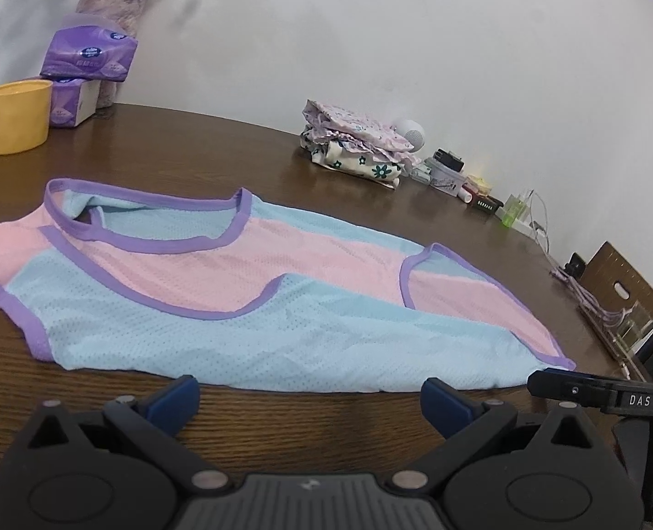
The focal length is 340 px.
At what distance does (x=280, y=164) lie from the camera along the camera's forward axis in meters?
0.486

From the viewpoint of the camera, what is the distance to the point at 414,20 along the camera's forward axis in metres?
0.625

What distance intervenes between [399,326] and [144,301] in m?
0.180

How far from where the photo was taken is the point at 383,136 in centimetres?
56.3

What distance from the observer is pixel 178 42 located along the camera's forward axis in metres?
0.522

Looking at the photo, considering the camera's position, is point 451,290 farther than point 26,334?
Yes

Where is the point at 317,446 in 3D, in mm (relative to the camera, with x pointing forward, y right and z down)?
(152, -4, 89)

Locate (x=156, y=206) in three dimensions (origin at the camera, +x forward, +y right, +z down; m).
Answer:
(0.262, -0.143, -0.053)

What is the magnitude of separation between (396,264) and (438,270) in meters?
0.075

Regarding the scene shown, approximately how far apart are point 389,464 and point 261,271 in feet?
0.517

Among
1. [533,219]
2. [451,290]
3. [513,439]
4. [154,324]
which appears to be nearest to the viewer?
[513,439]

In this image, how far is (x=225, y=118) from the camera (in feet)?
2.155

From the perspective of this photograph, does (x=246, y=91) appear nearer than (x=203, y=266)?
No

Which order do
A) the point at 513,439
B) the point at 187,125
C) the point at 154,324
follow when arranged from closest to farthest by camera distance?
1. the point at 513,439
2. the point at 154,324
3. the point at 187,125

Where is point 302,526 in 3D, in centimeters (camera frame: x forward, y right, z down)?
(4.2, -0.3, 4.1)

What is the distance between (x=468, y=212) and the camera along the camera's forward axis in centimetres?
77.4

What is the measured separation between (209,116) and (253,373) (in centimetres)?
59.4

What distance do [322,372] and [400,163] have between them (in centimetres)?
49.3

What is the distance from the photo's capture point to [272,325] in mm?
199

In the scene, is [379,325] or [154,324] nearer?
[154,324]

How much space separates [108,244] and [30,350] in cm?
9.6

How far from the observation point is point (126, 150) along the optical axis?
34.7cm

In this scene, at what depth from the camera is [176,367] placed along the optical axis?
0.494 feet
